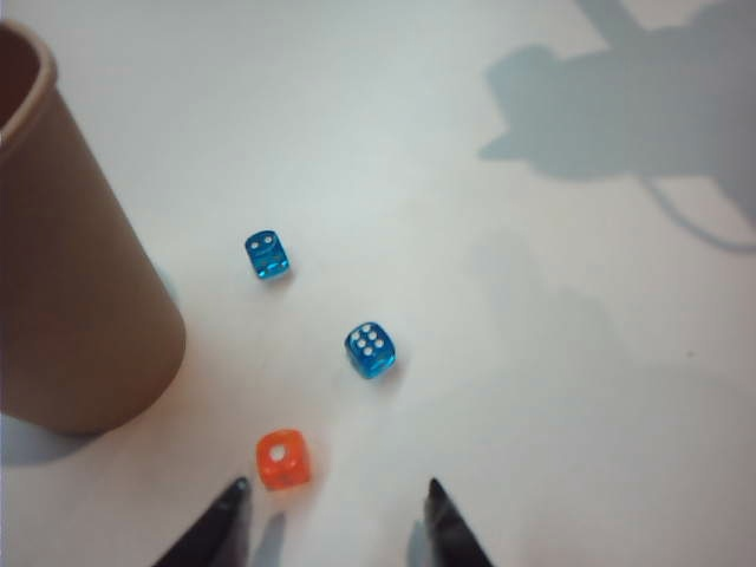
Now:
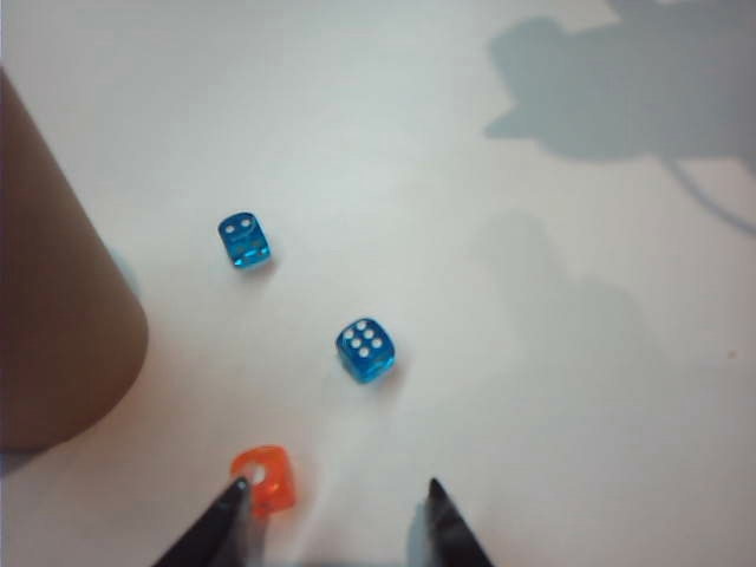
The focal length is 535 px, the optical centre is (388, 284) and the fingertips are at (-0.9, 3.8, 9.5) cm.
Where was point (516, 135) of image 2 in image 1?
[509, 157]
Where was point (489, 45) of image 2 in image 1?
[487, 73]
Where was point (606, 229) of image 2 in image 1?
[587, 244]
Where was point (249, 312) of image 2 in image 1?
[271, 317]
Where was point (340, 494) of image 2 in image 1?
[347, 476]
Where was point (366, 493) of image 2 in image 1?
[370, 472]
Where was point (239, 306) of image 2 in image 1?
[262, 312]
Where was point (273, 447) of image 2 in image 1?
[291, 430]
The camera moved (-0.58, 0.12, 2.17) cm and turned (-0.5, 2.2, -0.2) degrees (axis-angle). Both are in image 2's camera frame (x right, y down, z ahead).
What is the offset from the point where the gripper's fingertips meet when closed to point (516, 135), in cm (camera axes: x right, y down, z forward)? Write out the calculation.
Match in image 1: (509, 157)
Lens distortion: small
With the camera's turn undone = (509, 157) rotated by (0.5, -2.2, 0.2) degrees = (488, 153)
Parallax in x = 488 - 516 = -28 px
Pixels from centre = 488 - 388 = 100 px
Depth = (focal length × move right - pixels from centre × move ahead) / parallax = (535 × (-0.58) - 100 × 2.17) / (-28) = (-310.3 - 217) / (-28) = -527.3 / (-28) = 18.8 cm
Right of the camera = (x - centre x) × depth / focal length = (516 - 388) × 18.8 / 535 = 4.5 cm
Down from the camera = (y - centre y) × depth / focal length = (135 - 284) × 18.8 / 535 = -5.2 cm
Offset = (right, down, depth) - fingertips = (4.5, -5.2, 18.8) - (-0.9, 3.8, 9.5) = (5.4, -9.0, 9.3) cm
Between the fingers? no
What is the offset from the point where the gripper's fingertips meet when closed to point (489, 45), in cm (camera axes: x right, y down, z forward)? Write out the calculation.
Match in image 1: (487, 73)
Lens distortion: small
With the camera's turn undone = (487, 73) rotated by (0.5, -2.2, 0.2) degrees = (467, 69)
Parallax in y = 69 - 45 = 24 px
Pixels from centre = 69 - 284 = -215 px
Depth = (focal length × move down - pixels from centre × move ahead) / parallax = (535 × 0.12 - (-215) × 2.17) / 24 = (64.2 - (-466.55)) / 24 = 530.75 / 24 = 22.1 cm
Right of the camera = (x - centre x) × depth / focal length = (489 - 388) × 22.1 / 535 = 4.2 cm
Down from the camera = (y - centre y) × depth / focal length = (45 - 284) × 22.1 / 535 = -9.9 cm
Offset = (right, down, depth) - fingertips = (4.2, -9.9, 22.1) - (-0.9, 3.8, 9.5) = (5.1, -13.7, 12.6) cm
Between the fingers? no
